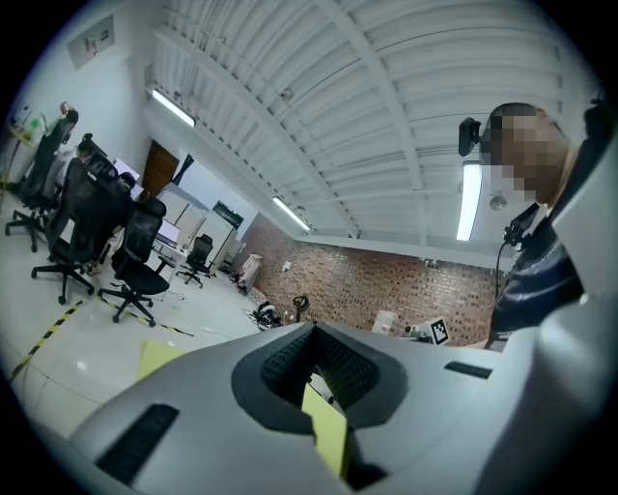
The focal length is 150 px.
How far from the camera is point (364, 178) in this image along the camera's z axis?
2.018 metres

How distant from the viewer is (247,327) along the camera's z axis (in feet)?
7.945

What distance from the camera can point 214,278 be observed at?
14.143 feet

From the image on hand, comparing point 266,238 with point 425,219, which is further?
point 266,238

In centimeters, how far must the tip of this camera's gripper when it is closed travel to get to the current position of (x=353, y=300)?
285.7

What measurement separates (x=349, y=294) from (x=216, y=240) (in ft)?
12.926

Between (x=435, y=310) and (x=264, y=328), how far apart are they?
10.181 ft

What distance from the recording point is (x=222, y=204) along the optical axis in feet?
24.718

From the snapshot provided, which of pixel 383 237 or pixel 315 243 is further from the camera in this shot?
pixel 315 243

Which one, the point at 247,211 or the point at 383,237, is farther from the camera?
the point at 247,211

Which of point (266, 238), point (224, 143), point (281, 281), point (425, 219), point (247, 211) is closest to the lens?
point (425, 219)

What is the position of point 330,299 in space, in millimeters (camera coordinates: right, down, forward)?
(393, 1077, 3013)

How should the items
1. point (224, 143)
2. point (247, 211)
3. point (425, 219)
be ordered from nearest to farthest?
1. point (425, 219)
2. point (224, 143)
3. point (247, 211)

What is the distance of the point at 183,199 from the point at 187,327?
3577mm

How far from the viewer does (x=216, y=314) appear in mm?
2159

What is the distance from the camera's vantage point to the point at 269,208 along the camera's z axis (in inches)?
152.51

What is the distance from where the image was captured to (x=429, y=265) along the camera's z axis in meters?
2.114

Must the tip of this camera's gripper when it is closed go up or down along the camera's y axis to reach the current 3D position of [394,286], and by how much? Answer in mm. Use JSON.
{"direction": "down", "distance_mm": 612}

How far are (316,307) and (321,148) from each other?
9.928ft

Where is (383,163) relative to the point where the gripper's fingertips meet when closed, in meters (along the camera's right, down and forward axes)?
(0.926, -1.166, 1.533)

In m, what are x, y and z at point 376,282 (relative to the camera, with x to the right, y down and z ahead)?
(1.200, 0.640, 2.587)

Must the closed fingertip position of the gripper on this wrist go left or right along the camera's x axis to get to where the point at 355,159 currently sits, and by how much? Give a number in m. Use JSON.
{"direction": "right", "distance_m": 0.592}

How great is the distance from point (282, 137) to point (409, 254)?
288.7 cm

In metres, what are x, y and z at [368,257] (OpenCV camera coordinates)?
(1.180, 0.186, 2.959)

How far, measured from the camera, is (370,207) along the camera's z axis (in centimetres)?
256.9

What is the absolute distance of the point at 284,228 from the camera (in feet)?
14.340

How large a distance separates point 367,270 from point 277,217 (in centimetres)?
280.8
